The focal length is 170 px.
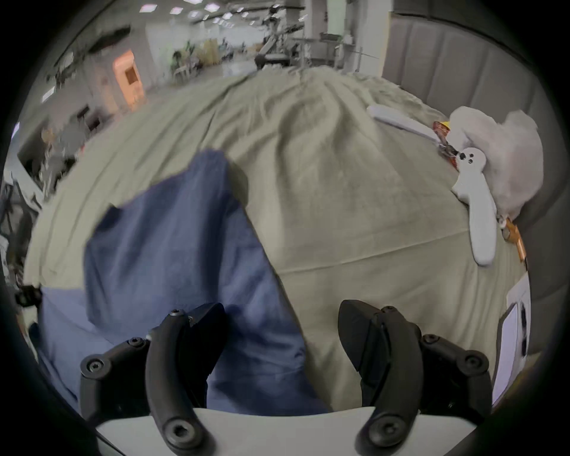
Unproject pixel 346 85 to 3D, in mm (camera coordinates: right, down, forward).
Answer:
(153, -353, 300)

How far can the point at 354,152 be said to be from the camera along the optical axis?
0.161 meters

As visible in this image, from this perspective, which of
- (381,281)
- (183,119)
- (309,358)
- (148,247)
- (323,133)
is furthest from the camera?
(183,119)

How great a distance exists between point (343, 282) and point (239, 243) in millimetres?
74

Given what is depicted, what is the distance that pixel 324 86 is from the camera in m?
0.284

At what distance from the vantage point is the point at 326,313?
89 mm

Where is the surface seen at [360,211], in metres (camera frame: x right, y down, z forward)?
(0.059, -0.013, 0.124)

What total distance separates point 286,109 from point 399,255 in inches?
9.37

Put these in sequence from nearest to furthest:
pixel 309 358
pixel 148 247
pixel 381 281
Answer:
1. pixel 309 358
2. pixel 381 281
3. pixel 148 247

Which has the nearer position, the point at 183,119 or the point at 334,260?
the point at 334,260

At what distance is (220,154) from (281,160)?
6.1cm

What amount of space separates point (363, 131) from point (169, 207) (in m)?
0.242

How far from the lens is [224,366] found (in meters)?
0.082

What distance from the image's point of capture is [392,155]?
163 millimetres

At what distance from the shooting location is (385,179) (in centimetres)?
14.3

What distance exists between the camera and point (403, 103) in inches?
10.83

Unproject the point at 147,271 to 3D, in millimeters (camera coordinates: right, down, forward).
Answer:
(-123, 38, 115)

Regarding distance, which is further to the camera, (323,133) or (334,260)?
(323,133)

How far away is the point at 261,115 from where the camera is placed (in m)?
0.201

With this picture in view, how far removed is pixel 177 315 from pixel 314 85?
1.463ft

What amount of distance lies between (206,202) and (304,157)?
0.099m

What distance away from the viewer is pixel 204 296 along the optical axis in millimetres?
104

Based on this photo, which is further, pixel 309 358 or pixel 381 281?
pixel 381 281
